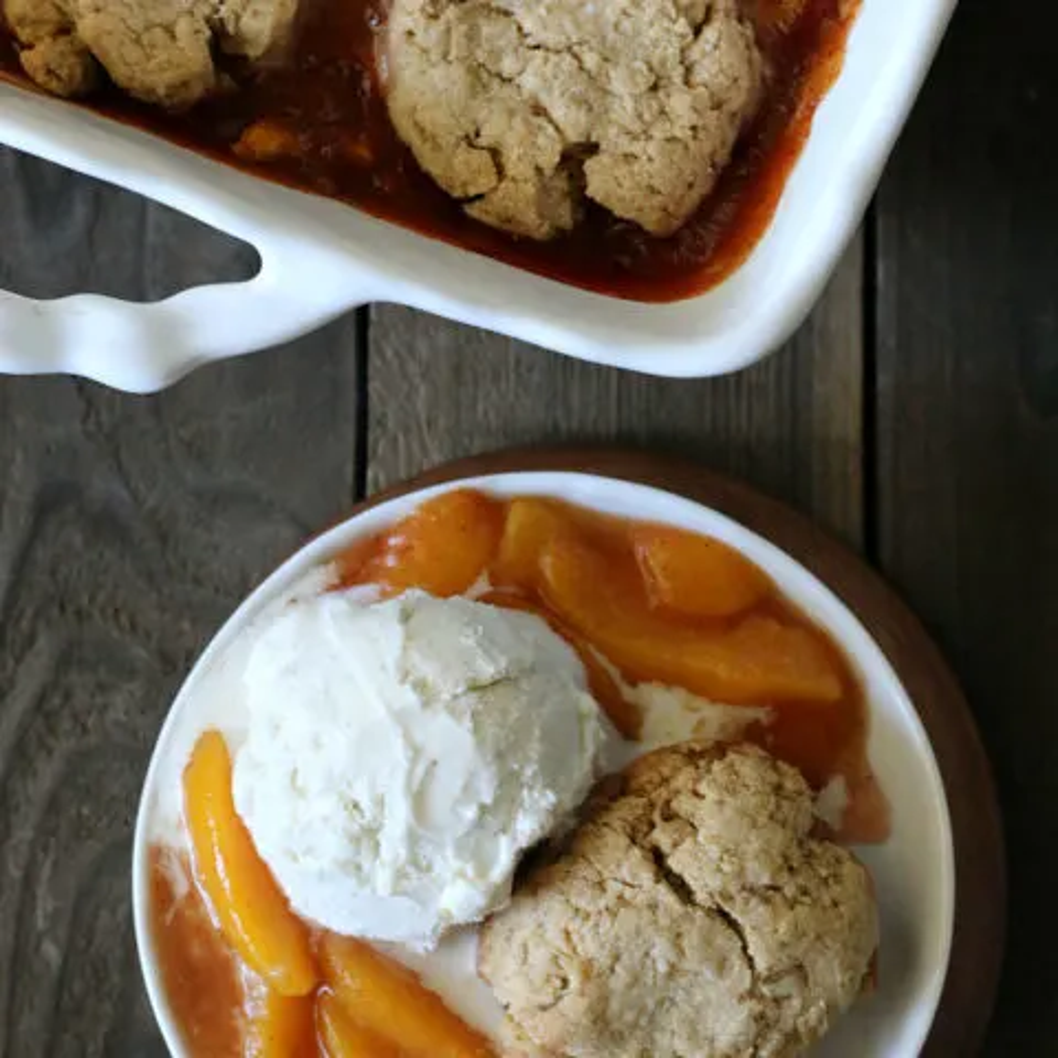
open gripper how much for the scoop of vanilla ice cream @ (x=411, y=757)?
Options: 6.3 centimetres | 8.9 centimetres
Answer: 6.3 centimetres
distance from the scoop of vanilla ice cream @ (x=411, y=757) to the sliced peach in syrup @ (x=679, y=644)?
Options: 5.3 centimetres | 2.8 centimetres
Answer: 5.3 centimetres
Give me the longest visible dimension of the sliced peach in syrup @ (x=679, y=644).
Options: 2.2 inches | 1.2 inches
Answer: 2.2 inches
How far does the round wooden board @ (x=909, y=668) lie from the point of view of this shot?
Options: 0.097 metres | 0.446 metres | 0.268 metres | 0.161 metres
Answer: 0.446 metres
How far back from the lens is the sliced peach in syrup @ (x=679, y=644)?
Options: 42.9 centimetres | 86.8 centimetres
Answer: 42.9 centimetres
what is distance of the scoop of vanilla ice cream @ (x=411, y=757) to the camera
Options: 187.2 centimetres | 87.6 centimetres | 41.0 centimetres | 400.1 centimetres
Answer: 41.0 centimetres
